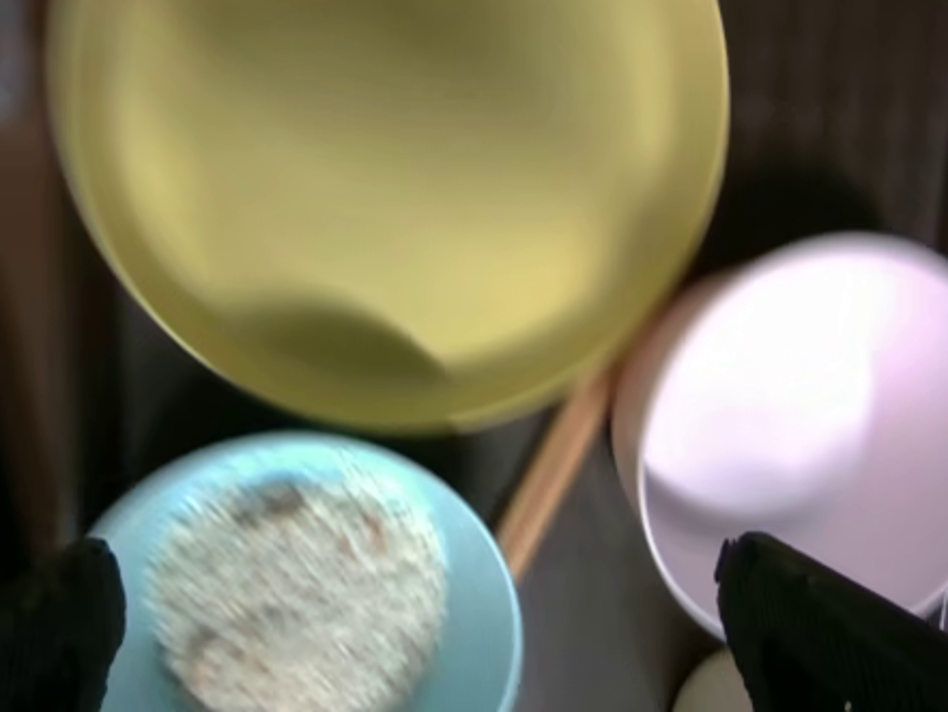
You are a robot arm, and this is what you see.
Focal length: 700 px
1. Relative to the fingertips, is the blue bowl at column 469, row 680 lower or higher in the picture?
In the picture, the blue bowl at column 469, row 680 appears lower than the fingertips.
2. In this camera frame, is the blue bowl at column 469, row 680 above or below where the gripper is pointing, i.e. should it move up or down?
In the picture, down.
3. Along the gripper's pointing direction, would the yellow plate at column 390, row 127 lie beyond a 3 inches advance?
yep
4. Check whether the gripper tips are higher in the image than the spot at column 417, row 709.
Yep.
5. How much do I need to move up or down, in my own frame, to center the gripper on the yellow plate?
Just 1.3 inches up.
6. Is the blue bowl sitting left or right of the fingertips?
Right, that's it.
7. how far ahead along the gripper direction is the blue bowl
2.5 inches ahead.
